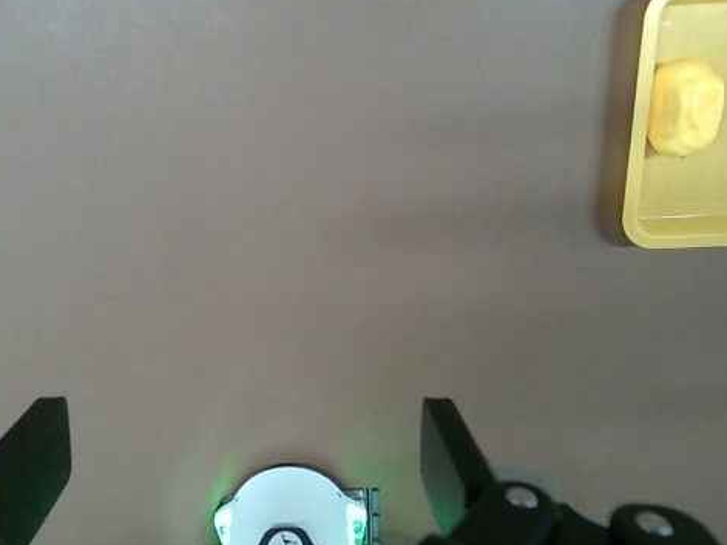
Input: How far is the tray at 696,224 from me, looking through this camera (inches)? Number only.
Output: 24
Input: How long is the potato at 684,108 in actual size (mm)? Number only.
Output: 91
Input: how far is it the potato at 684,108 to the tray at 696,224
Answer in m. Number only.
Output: 0.13
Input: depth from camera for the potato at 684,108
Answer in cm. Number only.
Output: 55
